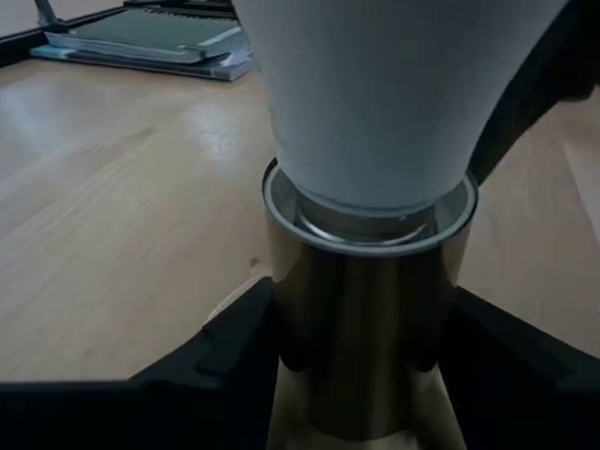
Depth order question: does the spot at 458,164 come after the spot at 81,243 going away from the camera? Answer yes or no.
no
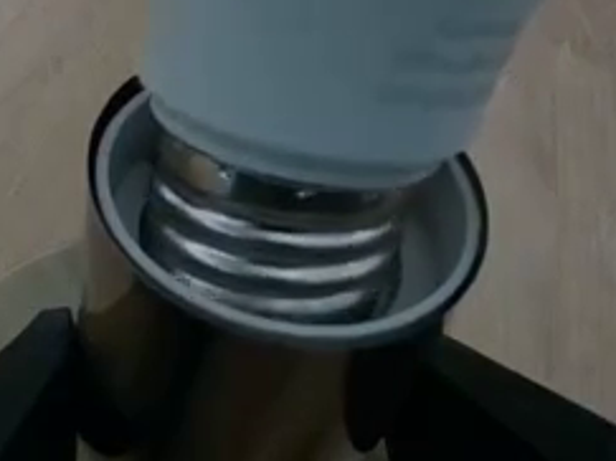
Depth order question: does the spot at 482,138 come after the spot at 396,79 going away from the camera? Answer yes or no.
yes
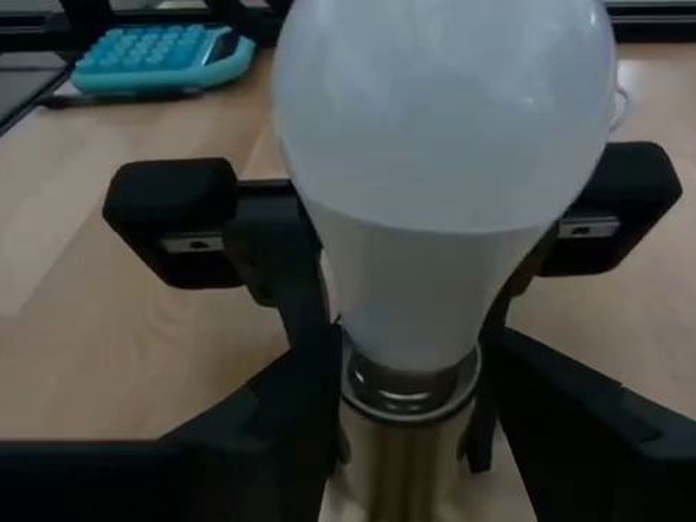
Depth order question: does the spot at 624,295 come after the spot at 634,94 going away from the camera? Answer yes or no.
no
